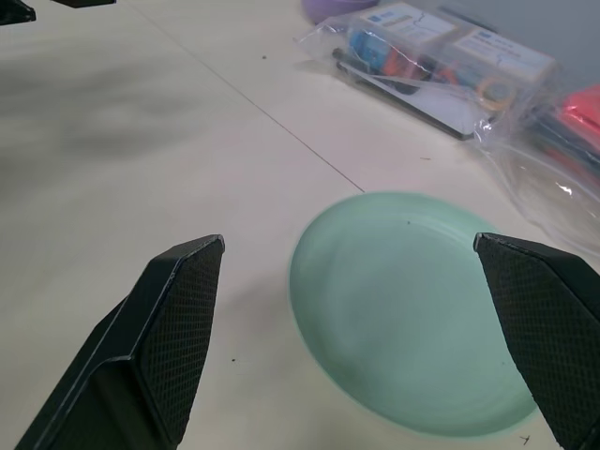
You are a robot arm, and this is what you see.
The point at (386, 362) is how far from the camera?
Options: 0.40 m | 0.09 m | 0.14 m | 0.24 m
=> 0.24 m
camera distance: the point at (547, 277) less than the point at (354, 263)?
Options: Yes | No
=> Yes
Along the viewing direction, how far away is the point at (536, 157)?
Options: 0.37 m | 0.54 m
=> 0.37 m
Given 0.1 m, is the point at (173, 391) nearer the camera than that?
Options: Yes | No
=> Yes
What's the distance from my viewpoint to the point at (418, 401)?
Options: 0.22 m | 0.11 m | 0.05 m | 0.03 m
=> 0.22 m
How far is the point at (500, 217) from where the picture was taken?
Options: 1.44 m | 0.36 m | 0.72 m | 2.89 m
=> 0.36 m
